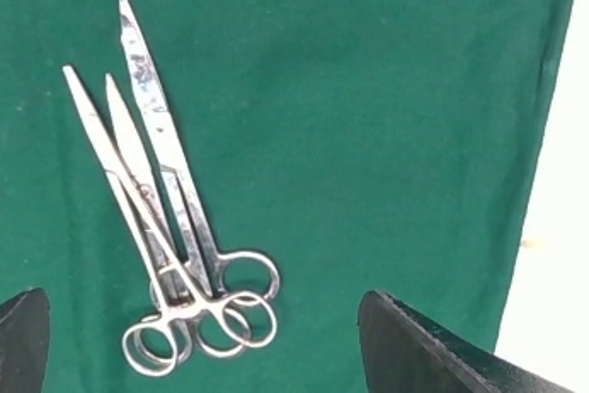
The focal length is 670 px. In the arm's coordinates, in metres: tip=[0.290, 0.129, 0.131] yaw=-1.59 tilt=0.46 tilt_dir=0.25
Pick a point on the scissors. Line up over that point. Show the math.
Scissors: pixel (174, 317)
Going straight down, the gripper lands at: (247, 142)
Error right in the image ≈ -0.030 m
Error up in the image ≈ -0.082 m
Image right, in the arm's axes = (cos(yaw), sin(yaw)) = (cos(-1.59), sin(-1.59)) = (-0.019, -1.000)
Image up, in the arm's axes = (-sin(yaw), cos(yaw)) = (1.000, -0.019)
Move = error right × image right + error up × image up = -0.030 × (-0.019, -1.000) + (-0.082) × (1.000, -0.019) = (-0.081, 0.032) m
Goal = tip + move = (0.290, 0.129) + (-0.081, 0.032) = (0.209, 0.161) m
Distance to move = √((-0.081)² + 0.032²) = 0.087 m
Already lined up (within 0.02 m)? 0.087 ≥ 0.02, so no
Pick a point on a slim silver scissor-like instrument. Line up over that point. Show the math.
Slim silver scissor-like instrument: pixel (186, 206)
Going straight down, the gripper lands at: (247, 142)
Error right in the image ≈ -0.023 m
Error up in the image ≈ -0.028 m
Image right, in the arm's axes = (cos(yaw), sin(yaw)) = (cos(-1.59), sin(-1.59)) = (-0.019, -1.000)
Image up, in the arm's axes = (-sin(yaw), cos(yaw)) = (1.000, -0.019)
Move = error right × image right + error up × image up = -0.023 × (-0.019, -1.000) + (-0.028) × (1.000, -0.019) = (-0.028, 0.024) m
Goal = tip + move = (0.290, 0.129) + (-0.028, 0.024) = (0.262, 0.153) m
Distance to move = √((-0.028)² + 0.024²) = 0.037 m
Already lined up (within 0.02 m)? 0.037 ≥ 0.02, so no
